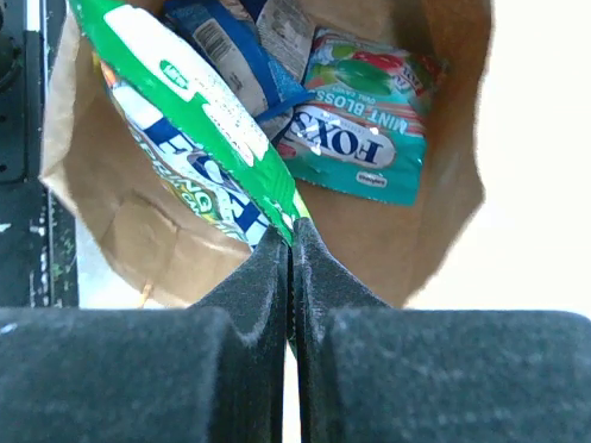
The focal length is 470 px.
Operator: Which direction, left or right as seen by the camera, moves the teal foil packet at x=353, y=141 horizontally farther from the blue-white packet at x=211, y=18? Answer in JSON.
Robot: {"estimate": "right"}
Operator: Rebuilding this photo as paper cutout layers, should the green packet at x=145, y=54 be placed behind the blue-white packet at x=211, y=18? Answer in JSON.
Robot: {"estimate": "no"}
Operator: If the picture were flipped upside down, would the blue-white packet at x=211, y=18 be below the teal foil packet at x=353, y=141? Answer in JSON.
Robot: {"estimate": "yes"}
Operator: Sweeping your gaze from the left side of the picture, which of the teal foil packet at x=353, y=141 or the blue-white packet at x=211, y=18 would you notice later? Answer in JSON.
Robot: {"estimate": "the teal foil packet"}
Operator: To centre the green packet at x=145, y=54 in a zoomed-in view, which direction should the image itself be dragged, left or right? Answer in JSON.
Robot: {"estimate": "right"}
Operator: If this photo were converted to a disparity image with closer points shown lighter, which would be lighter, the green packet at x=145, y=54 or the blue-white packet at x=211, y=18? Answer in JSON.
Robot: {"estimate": "the green packet"}
